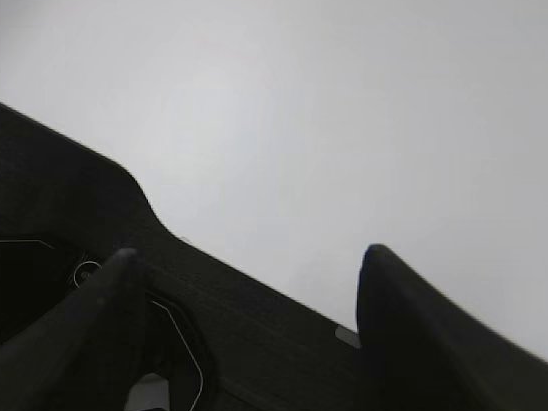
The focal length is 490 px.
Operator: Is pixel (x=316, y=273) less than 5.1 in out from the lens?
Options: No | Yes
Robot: No
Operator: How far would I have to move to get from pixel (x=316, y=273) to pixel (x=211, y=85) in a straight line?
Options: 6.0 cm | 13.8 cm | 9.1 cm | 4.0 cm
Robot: 13.8 cm
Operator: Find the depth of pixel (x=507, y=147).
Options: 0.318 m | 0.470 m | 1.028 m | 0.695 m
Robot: 0.318 m
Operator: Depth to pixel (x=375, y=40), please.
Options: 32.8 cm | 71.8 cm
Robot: 32.8 cm
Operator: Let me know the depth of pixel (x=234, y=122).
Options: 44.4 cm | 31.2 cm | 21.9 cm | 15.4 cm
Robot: 31.2 cm
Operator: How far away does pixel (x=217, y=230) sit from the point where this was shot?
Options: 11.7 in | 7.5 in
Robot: 11.7 in
